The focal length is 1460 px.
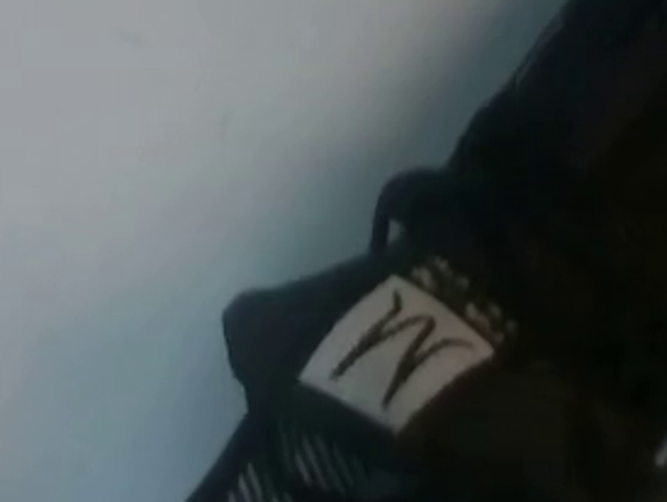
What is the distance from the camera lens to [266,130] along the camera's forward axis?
38.8cm

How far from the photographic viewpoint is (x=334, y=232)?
37.4 cm

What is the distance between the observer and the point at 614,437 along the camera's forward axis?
286 millimetres

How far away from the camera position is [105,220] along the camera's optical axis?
1.294 feet

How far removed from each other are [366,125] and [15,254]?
102 mm

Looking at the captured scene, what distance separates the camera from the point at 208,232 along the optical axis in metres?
0.39

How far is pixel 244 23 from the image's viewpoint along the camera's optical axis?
0.40 meters

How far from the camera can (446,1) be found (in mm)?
382

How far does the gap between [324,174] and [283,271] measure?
2.7 cm

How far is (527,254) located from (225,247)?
11.1cm

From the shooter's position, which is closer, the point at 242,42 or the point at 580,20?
the point at 580,20

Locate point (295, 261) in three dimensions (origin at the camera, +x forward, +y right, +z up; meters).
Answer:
(0.375, -0.010, -0.003)

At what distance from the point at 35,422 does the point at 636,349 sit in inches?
6.74

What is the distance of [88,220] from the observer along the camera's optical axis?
396 mm

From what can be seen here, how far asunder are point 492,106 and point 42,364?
142 mm

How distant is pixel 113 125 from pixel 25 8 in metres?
0.05

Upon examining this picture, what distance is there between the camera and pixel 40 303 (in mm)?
394

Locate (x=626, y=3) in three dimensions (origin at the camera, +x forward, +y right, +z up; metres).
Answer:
(0.323, 0.064, 0.053)

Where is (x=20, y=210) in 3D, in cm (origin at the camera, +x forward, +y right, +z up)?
(40.3, -8.5, 1.1)
